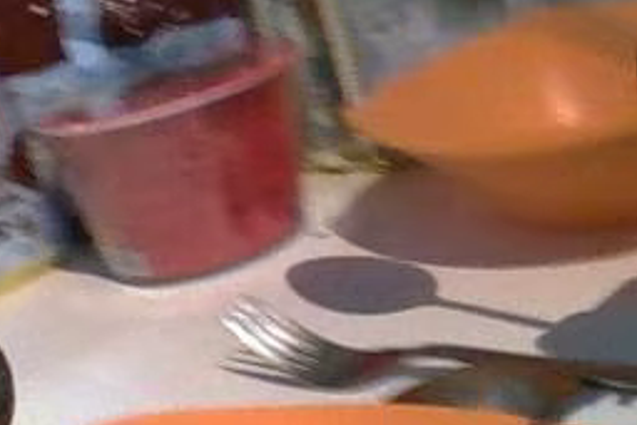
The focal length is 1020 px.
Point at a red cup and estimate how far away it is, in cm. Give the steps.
Location: (180, 182)
Edges: (82, 216), (296, 134)
Span in pixels = √((296 - 82)² + (216 - 134)²) = 229 px
True span ≈ 10.2 cm
Distance from the camera = focal length × true span / span in pixels = 1020 × 10.2 / 229 = 45.4 cm
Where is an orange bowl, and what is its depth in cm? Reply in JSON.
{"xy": [541, 115], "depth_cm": 46.4}
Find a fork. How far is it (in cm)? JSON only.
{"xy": [284, 351], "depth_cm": 34.7}
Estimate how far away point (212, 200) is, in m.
0.437
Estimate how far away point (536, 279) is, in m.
0.363
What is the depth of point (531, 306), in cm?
34.5
